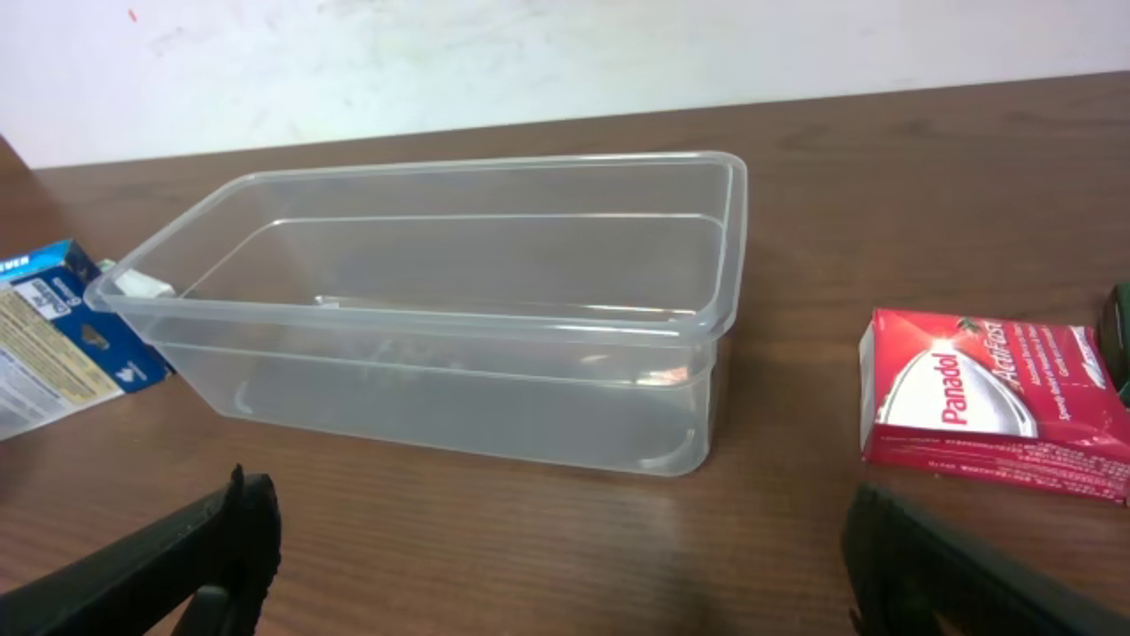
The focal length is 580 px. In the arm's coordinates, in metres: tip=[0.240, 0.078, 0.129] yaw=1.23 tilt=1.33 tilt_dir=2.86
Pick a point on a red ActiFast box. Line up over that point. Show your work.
Red ActiFast box: pixel (994, 407)
Where the gripper would land: below the picture
Error right in the picture ~ 0.144 m
Error up in the picture ~ 0.098 m
Picture right, in the arm's axes = (cos(yaw), sin(yaw)) = (cos(1.23), sin(1.23)) = (0.334, 0.942)
Picture up, in the arm's axes = (-sin(yaw), cos(yaw)) = (-0.942, 0.334)
Move = error right * picture right + error up * picture up = 0.144 * (0.334, 0.942) + 0.098 * (-0.942, 0.334) = (-0.044, 0.168) m
Target = tip + move = (0.240, 0.078) + (-0.044, 0.168) = (0.196, 0.246) m
Distance to move = sqrt((-0.044)**2 + 0.168**2) = 0.174 m
Lined up to begin with (within 0.02 m)? 0.174 >= 0.02, so no
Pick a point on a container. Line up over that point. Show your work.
Container: pixel (398, 333)
Where the gripper would land: below the picture
Error right in the picture ~ -0.074 m
Error up in the picture ~ 0.114 m
Picture right, in the arm's axes = (cos(yaw), sin(yaw)) = (cos(1.23), sin(1.23)) = (0.334, 0.942)
Picture up, in the arm's axes = (-sin(yaw), cos(yaw)) = (-0.942, 0.334)
Move = error right * picture right + error up * picture up = -0.074 * (0.334, 0.942) + 0.114 * (-0.942, 0.334) = (-0.132, -0.032) m
Target = tip + move = (0.240, 0.078) + (-0.132, -0.032) = (0.108, 0.046) m
Distance to move = sqrt((-0.132)**2 + (-0.032)**2) = 0.136 m
Lined up to begin with (within 0.02 m)? 0.136 >= 0.02, so no
